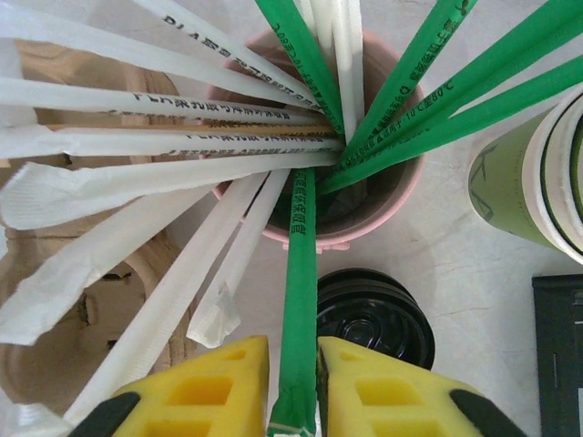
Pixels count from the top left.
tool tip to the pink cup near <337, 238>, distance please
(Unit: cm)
approx. 6.6 centimetres

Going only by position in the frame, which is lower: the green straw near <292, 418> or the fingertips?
the green straw near <292, 418>

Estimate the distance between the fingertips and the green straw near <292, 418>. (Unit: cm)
approx. 2.5 centimetres

